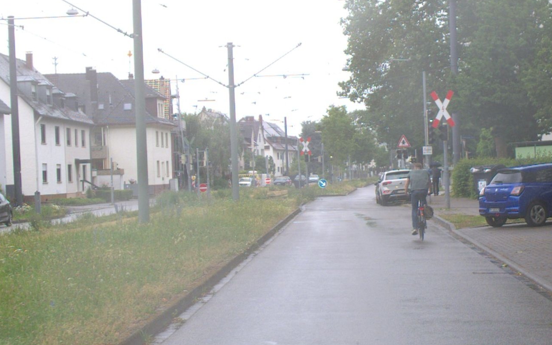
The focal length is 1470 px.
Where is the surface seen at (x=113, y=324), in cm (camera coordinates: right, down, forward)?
(-147, 137, 1330)

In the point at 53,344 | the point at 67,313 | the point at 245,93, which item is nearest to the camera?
the point at 53,344

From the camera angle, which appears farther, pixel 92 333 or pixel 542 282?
pixel 542 282

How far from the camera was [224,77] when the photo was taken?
6253cm

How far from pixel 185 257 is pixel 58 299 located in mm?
6765

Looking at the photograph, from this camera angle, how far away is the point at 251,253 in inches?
1020

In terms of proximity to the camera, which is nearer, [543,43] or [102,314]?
[102,314]

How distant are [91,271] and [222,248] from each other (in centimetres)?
742

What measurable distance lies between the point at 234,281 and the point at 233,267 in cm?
115

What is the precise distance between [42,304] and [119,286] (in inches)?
108

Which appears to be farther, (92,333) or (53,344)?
(92,333)

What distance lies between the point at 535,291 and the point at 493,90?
45077 mm

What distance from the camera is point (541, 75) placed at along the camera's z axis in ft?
193

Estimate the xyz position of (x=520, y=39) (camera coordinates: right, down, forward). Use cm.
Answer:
(1081, -583, 6477)

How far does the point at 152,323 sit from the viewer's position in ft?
46.5

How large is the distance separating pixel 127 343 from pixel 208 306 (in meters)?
5.16

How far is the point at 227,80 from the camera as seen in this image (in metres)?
62.6

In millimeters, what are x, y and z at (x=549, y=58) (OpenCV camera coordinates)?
(11817, -4907, 63476)

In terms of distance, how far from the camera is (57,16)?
3846 cm

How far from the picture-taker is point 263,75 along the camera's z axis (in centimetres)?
6282

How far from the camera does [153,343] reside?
13478mm

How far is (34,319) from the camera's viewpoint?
13.5 metres

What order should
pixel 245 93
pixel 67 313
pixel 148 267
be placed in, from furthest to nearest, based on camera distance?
1. pixel 245 93
2. pixel 148 267
3. pixel 67 313
